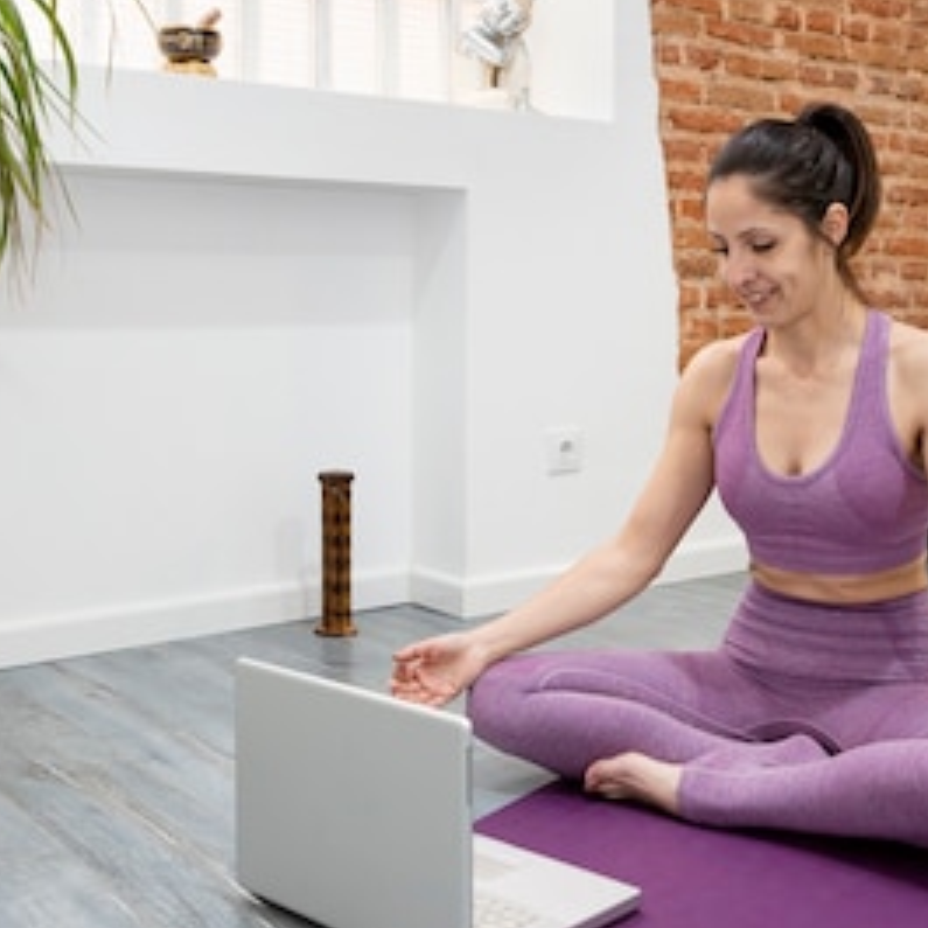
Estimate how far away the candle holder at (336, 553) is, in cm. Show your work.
Edge pixels: (336, 468), (336, 638)
Physical size: about 36.5 cm
Apparent size = 638 - 468 = 170 px
Focal length: about 1520 px
Depth = focal length * physical size / apparent size = 1520 * 36.5 / 170 = 326.4 cm
